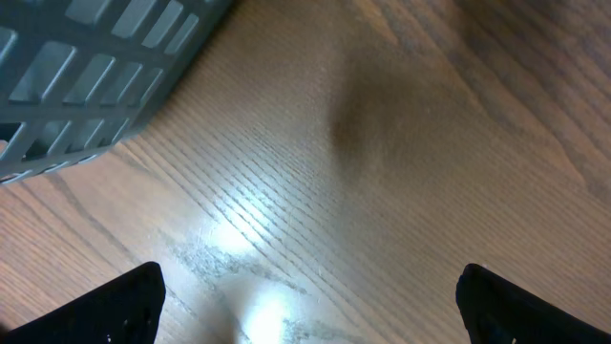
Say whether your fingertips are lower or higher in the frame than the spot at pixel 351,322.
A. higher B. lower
A
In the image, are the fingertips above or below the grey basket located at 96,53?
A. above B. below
B
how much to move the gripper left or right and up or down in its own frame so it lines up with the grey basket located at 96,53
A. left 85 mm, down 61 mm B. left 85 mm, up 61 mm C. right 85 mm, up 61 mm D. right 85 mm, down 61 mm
B
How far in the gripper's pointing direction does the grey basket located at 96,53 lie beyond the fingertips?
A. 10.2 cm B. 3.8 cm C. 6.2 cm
C
